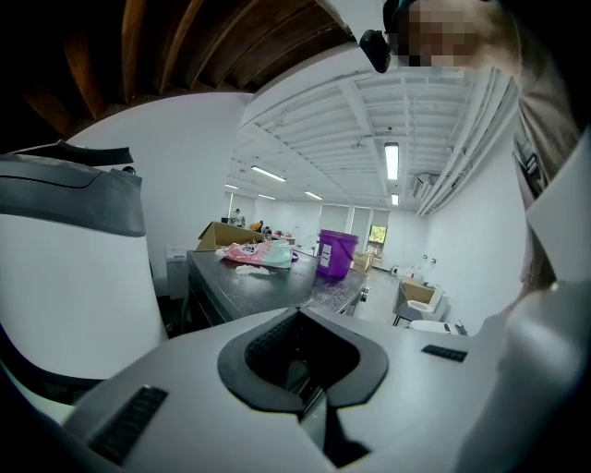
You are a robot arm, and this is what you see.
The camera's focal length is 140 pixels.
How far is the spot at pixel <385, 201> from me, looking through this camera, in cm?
388.9 centimeters
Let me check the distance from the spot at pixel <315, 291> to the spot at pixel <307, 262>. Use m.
0.281 meters
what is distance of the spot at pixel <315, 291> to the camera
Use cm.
36.0 centimeters
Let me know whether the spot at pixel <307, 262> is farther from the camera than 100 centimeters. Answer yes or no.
no
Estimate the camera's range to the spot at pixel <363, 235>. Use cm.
412.9 centimeters
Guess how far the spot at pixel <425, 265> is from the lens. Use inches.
126.2 inches
